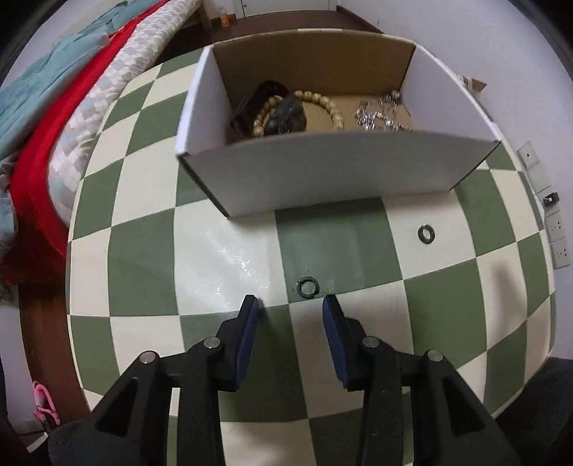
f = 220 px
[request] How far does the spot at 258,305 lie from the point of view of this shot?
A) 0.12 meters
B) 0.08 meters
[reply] A)
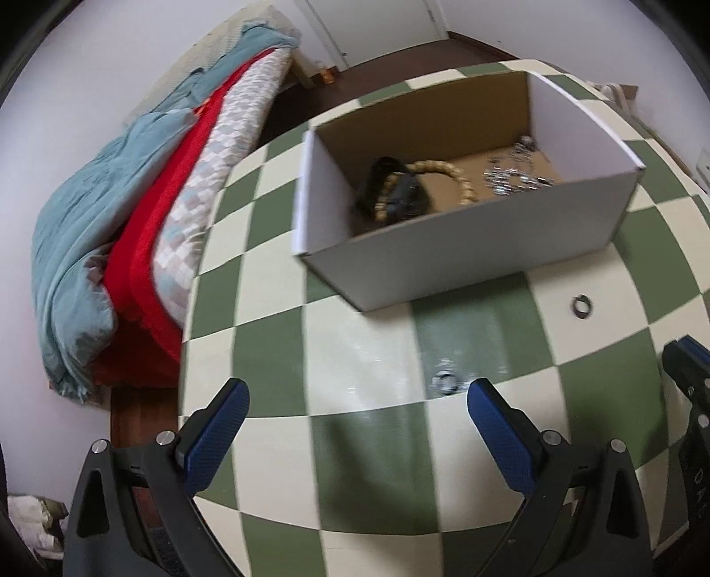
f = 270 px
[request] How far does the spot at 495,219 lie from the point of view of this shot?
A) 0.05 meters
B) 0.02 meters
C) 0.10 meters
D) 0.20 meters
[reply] C)
